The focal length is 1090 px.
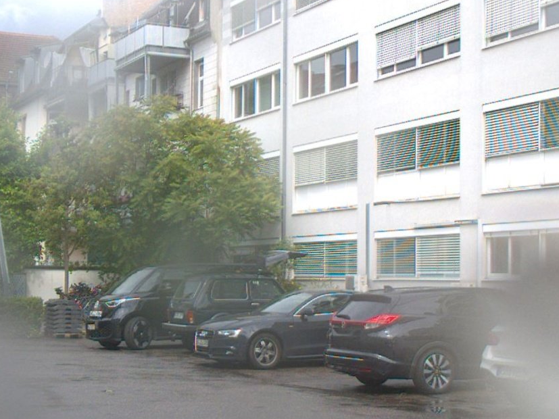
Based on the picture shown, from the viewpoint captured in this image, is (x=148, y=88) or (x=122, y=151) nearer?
(x=122, y=151)

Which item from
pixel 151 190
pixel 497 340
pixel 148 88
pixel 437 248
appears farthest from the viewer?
pixel 148 88

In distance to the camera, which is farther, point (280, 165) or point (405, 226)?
point (280, 165)

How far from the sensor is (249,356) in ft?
63.8

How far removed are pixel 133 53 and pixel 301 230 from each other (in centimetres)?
1373

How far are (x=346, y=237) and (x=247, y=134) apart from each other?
5.20 meters

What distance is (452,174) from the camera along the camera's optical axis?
31.5 meters

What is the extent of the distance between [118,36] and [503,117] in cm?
2986

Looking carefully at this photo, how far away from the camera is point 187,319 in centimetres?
2277

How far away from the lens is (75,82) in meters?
59.6

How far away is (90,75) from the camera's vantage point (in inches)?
2202

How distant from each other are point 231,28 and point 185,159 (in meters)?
8.00

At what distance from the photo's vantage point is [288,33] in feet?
131

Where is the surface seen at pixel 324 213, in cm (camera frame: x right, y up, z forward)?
(151, -12, 3735)

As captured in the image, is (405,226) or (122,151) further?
(122,151)

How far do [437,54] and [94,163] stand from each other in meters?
12.0

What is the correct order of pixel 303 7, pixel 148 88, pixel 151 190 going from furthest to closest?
pixel 148 88, pixel 303 7, pixel 151 190

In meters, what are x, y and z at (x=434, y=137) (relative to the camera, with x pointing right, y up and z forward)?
(4.50, 1.99, 32.34)

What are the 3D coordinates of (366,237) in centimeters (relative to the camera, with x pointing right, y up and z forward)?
(272, -86, 3505)

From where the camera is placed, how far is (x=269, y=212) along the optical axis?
36.1m

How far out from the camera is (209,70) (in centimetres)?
4530

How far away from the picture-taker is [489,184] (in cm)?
3002

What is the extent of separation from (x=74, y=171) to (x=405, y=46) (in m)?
11.5
